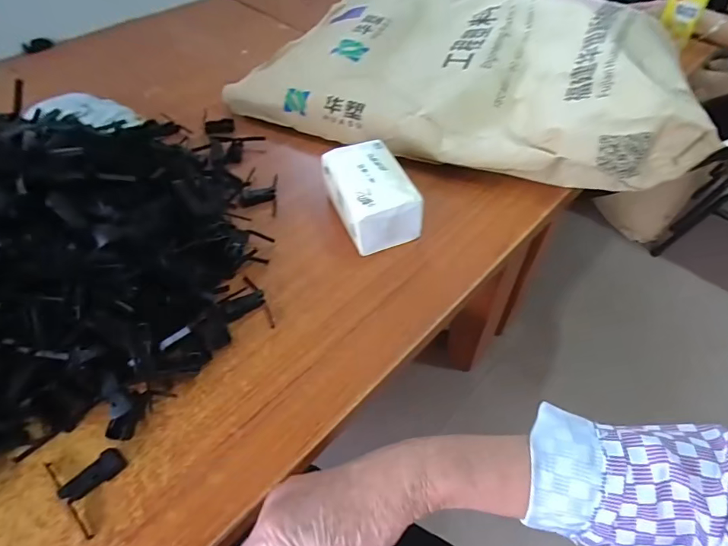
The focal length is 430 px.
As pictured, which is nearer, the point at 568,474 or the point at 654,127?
the point at 568,474

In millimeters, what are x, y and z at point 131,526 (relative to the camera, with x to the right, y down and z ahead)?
(-190, 210, 366)

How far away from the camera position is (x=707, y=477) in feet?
0.758

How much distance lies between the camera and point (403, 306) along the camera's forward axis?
495mm

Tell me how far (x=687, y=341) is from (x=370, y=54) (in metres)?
1.252

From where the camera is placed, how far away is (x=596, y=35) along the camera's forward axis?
1.940 ft

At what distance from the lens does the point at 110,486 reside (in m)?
0.382

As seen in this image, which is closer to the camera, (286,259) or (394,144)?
(286,259)

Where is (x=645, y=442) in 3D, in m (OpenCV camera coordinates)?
(0.173, 0.104, 0.250)

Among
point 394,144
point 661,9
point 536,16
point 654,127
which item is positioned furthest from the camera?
point 661,9

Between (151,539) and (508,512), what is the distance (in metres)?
0.290

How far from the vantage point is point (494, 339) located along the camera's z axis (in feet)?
3.510

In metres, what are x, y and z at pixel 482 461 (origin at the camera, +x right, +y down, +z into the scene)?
(0.072, 0.113, 0.252)

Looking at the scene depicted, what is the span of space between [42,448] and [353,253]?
0.358 m

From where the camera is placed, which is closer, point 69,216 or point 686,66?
point 69,216

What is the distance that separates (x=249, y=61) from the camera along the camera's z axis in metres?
0.874

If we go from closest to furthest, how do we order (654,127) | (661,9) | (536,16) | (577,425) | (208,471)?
1. (577,425)
2. (208,471)
3. (654,127)
4. (536,16)
5. (661,9)

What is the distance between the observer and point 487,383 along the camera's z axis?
3.473ft

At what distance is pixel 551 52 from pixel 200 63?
654 millimetres

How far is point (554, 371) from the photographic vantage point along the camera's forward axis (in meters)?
1.061

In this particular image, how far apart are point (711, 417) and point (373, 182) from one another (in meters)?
1.342

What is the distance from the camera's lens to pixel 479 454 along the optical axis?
25.6 centimetres

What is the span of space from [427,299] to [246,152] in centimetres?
37.6
